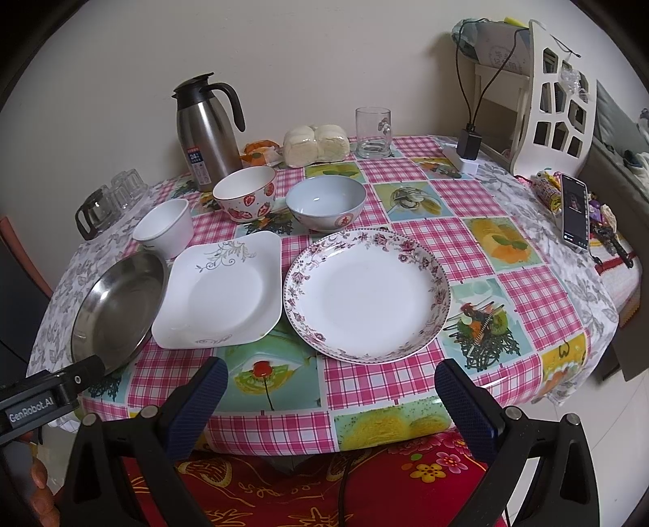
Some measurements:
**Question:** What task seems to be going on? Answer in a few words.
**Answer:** Handling dishes on a table

**Question:** is the camera less than 50 centimetres away from the spot at (319, 460)
Yes or no?
**Answer:** yes

**Question:** Compute the norm of the vector from the square plate @ (221, 294) to the tabletop @ (365, 389). Answer in centimetres.
**Answer:** 20.8 centimetres

**Question:** Which is nearer in depth, the square plate @ (221, 294) or the tabletop @ (365, 389)?
**Answer:** the tabletop

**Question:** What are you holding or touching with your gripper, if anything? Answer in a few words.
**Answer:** Nothing, the jaws are empty

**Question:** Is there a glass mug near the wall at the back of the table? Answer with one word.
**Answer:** Yes

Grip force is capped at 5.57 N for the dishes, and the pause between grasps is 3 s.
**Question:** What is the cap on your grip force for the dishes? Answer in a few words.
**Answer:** 5.57 N

